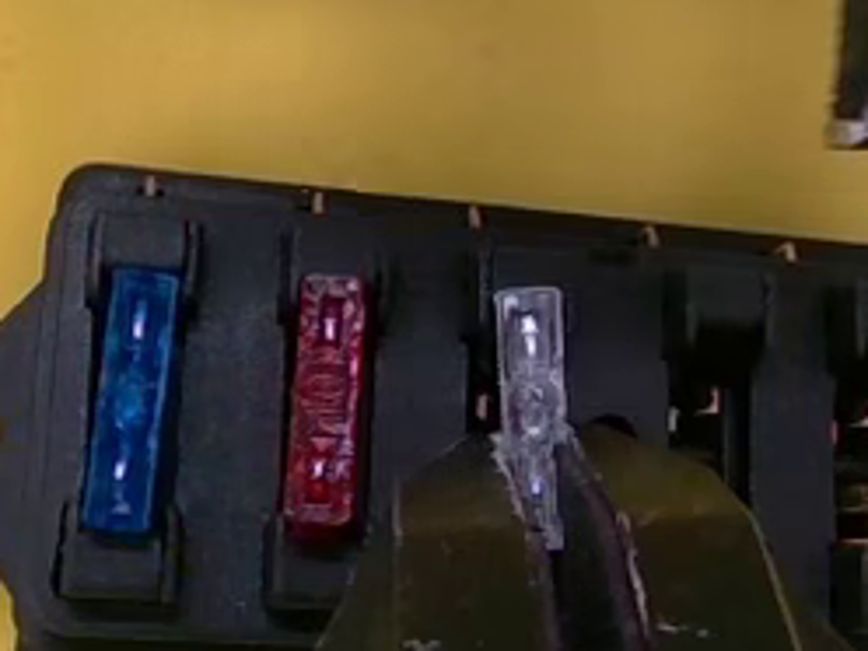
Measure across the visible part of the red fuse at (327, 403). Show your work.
Actual size ≈ 2.2 cm
Endpoints: (320, 542), (334, 279)
Apparent size = √((334 - 320)² + (542 - 279)²) = 263 px
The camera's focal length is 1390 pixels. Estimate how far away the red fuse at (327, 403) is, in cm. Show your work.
Distance from the camera = focal length × actual size / apparent size = 1390 × 2.2 / 263 = 11.6 cm
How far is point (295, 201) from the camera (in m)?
0.125
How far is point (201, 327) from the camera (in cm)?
11.7
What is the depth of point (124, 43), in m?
0.141
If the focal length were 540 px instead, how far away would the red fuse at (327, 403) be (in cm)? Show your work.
Distance from the camera = focal length × actual size / apparent size = 540 × 2.2 / 263 = 4.5 cm
